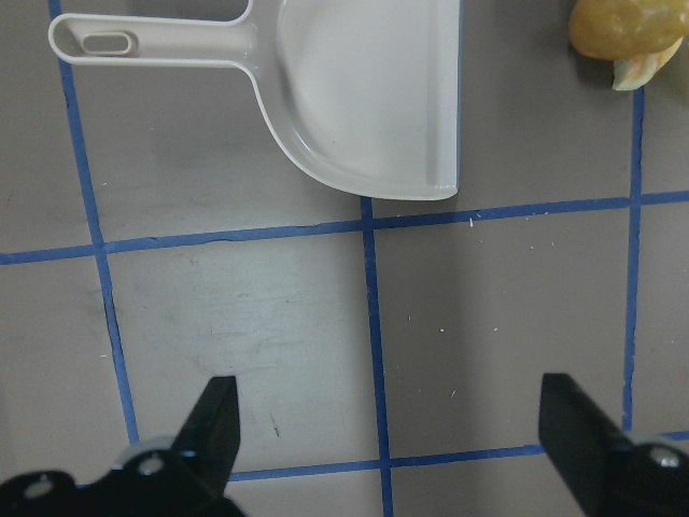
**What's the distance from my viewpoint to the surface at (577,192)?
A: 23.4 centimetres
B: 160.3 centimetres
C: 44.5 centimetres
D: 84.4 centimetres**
C: 44.5 centimetres

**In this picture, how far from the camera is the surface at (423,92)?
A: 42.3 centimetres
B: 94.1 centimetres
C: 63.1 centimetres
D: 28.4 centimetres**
A: 42.3 centimetres

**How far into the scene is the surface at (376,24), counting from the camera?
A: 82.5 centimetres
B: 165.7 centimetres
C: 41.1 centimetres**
C: 41.1 centimetres

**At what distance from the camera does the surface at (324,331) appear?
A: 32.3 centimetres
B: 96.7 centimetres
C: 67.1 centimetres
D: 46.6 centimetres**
D: 46.6 centimetres

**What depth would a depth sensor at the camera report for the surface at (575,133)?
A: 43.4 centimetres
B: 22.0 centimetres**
A: 43.4 centimetres

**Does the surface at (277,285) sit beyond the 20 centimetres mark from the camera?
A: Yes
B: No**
A: Yes

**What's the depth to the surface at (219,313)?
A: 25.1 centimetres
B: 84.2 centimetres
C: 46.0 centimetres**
C: 46.0 centimetres

